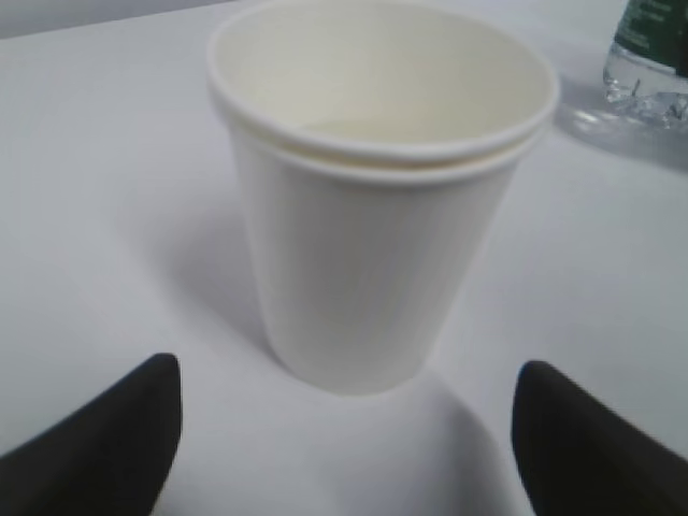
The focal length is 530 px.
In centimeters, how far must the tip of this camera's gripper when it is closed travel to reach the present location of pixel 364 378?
1.9

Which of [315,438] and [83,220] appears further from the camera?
[83,220]

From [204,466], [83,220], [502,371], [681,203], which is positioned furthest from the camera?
[681,203]

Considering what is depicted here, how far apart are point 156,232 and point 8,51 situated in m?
0.187

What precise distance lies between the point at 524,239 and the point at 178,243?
0.127 metres

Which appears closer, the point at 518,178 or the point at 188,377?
the point at 188,377

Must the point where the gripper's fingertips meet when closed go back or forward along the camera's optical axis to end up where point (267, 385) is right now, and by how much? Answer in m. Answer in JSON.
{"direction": "forward", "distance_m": 0.025}

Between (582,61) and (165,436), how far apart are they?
33.3cm

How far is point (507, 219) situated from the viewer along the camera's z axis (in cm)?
20.8

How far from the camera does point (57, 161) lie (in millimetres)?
218

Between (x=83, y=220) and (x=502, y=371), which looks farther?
(x=83, y=220)

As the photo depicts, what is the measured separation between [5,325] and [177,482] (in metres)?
0.073

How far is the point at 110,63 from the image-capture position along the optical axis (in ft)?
0.947

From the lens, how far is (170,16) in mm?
349

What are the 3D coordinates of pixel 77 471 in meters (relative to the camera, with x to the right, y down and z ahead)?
(-0.038, 0.033, 0.076)

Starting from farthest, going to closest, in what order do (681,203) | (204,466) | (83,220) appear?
(681,203)
(83,220)
(204,466)

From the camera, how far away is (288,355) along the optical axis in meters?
0.144

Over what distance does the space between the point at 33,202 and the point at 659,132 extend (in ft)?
0.947

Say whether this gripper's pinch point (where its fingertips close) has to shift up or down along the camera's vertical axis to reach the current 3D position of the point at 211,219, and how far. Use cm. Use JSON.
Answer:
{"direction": "up", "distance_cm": 3.9}

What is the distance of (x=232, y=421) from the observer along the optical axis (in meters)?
0.137

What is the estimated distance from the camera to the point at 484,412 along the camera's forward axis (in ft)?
0.472

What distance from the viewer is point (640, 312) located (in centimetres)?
17.6

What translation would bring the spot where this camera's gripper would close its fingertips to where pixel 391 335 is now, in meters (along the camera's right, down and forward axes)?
(0.009, -0.009, 0.008)

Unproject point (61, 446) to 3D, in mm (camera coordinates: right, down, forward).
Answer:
(-42, 31, 80)

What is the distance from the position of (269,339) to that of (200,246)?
0.050m

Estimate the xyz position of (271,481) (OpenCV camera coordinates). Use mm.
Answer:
(-17, 57, 126)

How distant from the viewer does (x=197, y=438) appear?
13.3 cm
